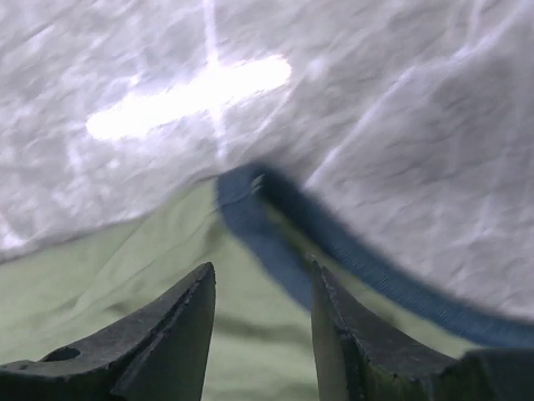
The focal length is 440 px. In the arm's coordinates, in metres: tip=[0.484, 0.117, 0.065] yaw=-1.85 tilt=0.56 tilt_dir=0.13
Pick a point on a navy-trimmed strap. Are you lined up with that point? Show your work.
Navy-trimmed strap: pixel (340, 243)
Spot straight below the gripper: (291, 226)
Offset right in the image ≈ 0.021 m
Offset up in the image ≈ -0.008 m
Image right, in the arm's axes = (cos(yaw), sin(yaw)) = (cos(-1.85), sin(-1.85)) = (-0.276, -0.961)
Image up, in the arm's axes = (-sin(yaw), cos(yaw)) = (0.961, -0.276)
Move = offset right * image right + offset up * image up = 0.021 * (-0.276, -0.961) + (-0.008) * (0.961, -0.276) = (-0.013, -0.018) m
Goal = tip + move = (0.484, 0.117) + (-0.013, -0.018) = (0.471, 0.099) m
Distance to move = sqrt((-0.013)^2 + (-0.018)^2) = 0.022 m
Lined up (within 0.02 m)? 0.022 >= 0.02, so no
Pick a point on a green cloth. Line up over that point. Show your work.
Green cloth: pixel (22, 308)
Spot straight below the gripper: (291, 226)
Offset right in the image ≈ -0.160 m
Offset up in the image ≈ -0.067 m
Image right, in the arm's axes = (cos(yaw), sin(yaw)) = (cos(-1.85), sin(-1.85)) = (-0.276, -0.961)
Image up, in the arm's axes = (-sin(yaw), cos(yaw)) = (0.961, -0.276)
Move = offset right * image right + offset up * image up = -0.160 * (-0.276, -0.961) + (-0.067) * (0.961, -0.276) = (-0.020, 0.172) m
Goal = tip + move = (0.484, 0.117) + (-0.020, 0.172) = (0.464, 0.289) m
Distance to move = sqrt((-0.020)^2 + 0.172^2) = 0.173 m
Already lined up (within 0.02 m)? 0.173 >= 0.02, so no
